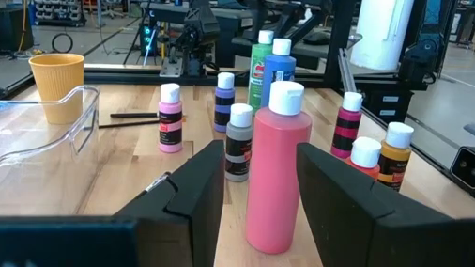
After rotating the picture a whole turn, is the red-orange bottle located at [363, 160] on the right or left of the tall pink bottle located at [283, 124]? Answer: Right
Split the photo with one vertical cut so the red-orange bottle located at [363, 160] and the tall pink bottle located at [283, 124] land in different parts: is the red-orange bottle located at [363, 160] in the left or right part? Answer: Right
